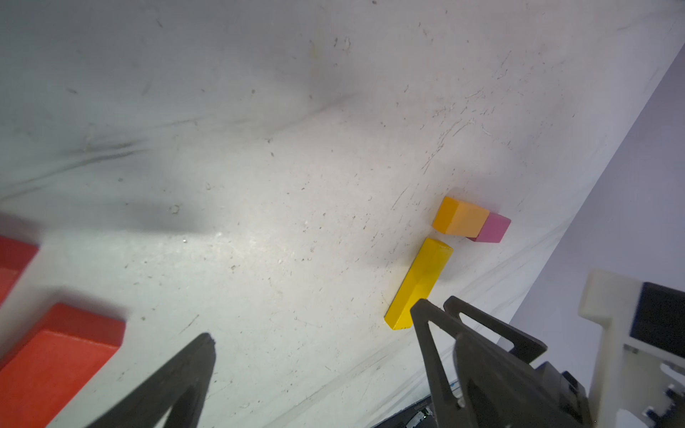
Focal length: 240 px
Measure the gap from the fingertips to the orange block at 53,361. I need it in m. 0.116m.
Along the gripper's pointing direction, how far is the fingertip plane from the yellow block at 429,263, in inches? Close to 4.5in.
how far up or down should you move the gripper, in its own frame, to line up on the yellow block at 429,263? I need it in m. You'd move 0.051m down.
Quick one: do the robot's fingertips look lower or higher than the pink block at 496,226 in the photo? The robot's fingertips are lower in the photo.
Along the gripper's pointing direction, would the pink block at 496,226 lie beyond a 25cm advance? no
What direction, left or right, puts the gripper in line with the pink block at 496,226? I'd say right.
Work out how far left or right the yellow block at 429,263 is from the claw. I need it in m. About 0.084m to the right, I think.
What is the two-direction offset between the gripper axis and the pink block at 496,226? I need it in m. Go 0.172m to the right and 0.043m down.
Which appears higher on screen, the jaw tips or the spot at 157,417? In the photo, the jaw tips appear higher than the spot at 157,417.
